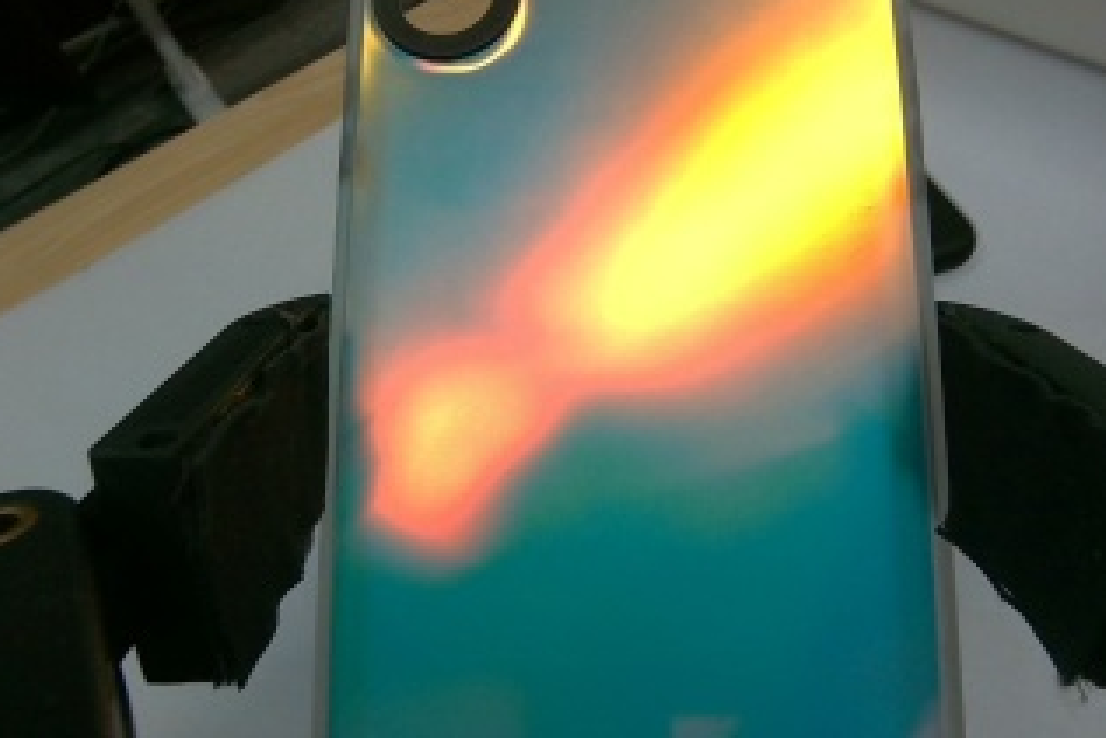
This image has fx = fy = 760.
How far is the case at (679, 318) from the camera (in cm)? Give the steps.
True span ≈ 6.4 cm
Endpoints: (334, 318), (932, 318)
Span in pixels = 932 − 334 = 598 px
Depth = focal length × true span ÷ span in pixels = 760 × 6.4 ÷ 598 = 8.1 cm
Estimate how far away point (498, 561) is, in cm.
7.8
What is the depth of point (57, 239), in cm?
37.9
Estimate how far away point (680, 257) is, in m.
0.081
